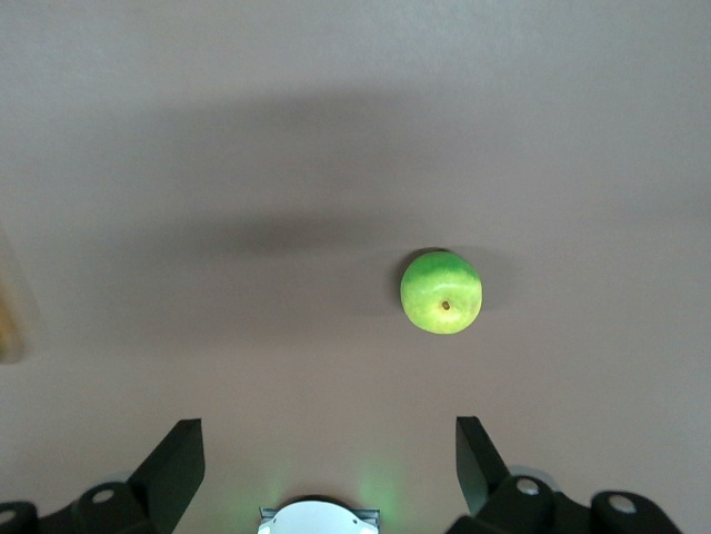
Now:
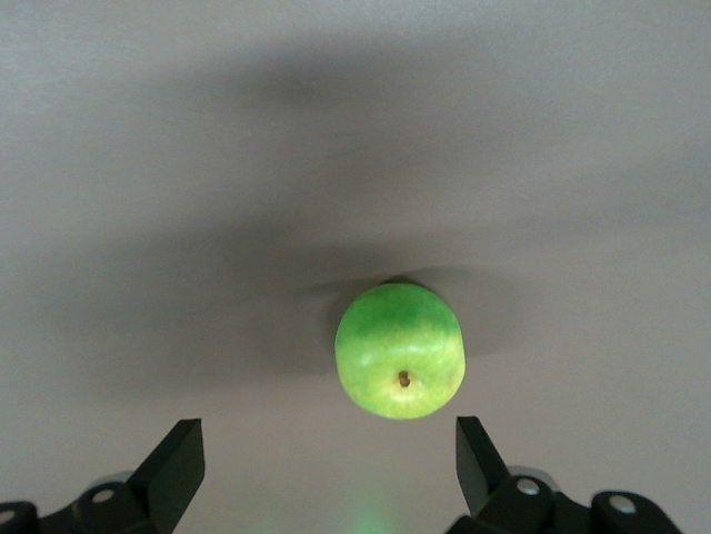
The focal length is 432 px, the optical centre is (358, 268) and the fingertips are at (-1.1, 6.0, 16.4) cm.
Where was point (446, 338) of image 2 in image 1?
[474, 282]
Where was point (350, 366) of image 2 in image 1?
[415, 293]
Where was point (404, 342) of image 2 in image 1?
[450, 281]
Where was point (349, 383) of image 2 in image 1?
[412, 305]
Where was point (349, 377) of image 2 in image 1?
[413, 301]
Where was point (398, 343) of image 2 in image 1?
[446, 281]
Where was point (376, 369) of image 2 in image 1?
[432, 295]
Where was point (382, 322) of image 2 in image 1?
[438, 268]
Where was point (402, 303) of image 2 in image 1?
[449, 258]
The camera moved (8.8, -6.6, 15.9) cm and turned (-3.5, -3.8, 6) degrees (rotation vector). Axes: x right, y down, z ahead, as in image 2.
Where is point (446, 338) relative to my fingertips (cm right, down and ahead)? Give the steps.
Same point in image 1: (474, 282)
Lens distortion: small
With the camera's turn undone = (474, 282) rotated by (3.5, 3.8, -6) degrees = (505, 242)
Parallax in y = 242 - 338 = -96 px
Pixels from centre = 242 - 268 = -26 px
Depth = (focal length × move down - pixels from centre × move ahead) / parallax = (432 × (-6.6) - (-26) × 15.9) / (-96) = (-2851.2 - (-413.4)) / (-96) = -2437.8 / (-96) = 25.4 cm
Right of the camera = (x - centre x) × depth / focal length = (446 - 358) × 25.4 / 432 = 5.2 cm
Down from the camera = (y - centre y) × depth / focal length = (338 - 268) × 25.4 / 432 = 4.1 cm
From the fingertips = (right, down, depth) - fingertips = (5.2, 4.1, 25.4) - (-1.1, 6.0, 16.4) = (6.3, -1.9, 9.0) cm
If I closed now, would that point be between the fingertips? no
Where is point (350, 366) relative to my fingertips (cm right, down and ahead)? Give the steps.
Same point in image 1: (415, 293)
Lens distortion: small
With the camera's turn undone = (415, 293) rotated by (3.5, 3.8, -6) degrees = (445, 259)
Parallax in y = 259 - 366 = -107 px
Pixels from centre = 259 - 268 = -9 px
Depth = (focal length × move down - pixels from centre × move ahead) / parallax = (432 × (-6.6) - (-9) × 15.9) / (-107) = (-2851.2 - (-143.1)) / (-107) = -2708.1 / (-107) = 25.3 cm
Right of the camera = (x - centre x) × depth / focal length = (350 - 358) × 25.3 / 432 = -0.5 cm
Down from the camera = (y - centre y) × depth / focal length = (366 - 268) × 25.3 / 432 = 5.7 cm
From the fingertips = (right, down, depth) - fingertips = (-0.5, 5.7, 25.3) - (-1.1, 6.0, 16.4) = (0.6, -0.3, 8.9) cm
If I closed now, would that point be between the fingertips? no
